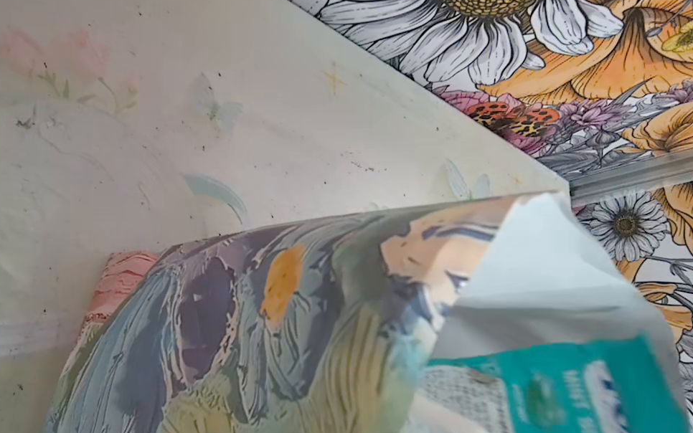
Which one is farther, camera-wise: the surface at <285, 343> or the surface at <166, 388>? the surface at <166, 388>
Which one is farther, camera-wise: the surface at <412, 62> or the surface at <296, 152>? the surface at <412, 62>
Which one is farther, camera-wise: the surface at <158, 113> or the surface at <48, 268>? the surface at <158, 113>
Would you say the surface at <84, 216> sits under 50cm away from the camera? yes
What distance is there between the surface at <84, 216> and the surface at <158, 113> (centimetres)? roughly 8.9cm
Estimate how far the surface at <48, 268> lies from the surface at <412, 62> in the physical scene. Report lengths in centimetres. roughly 44.6cm
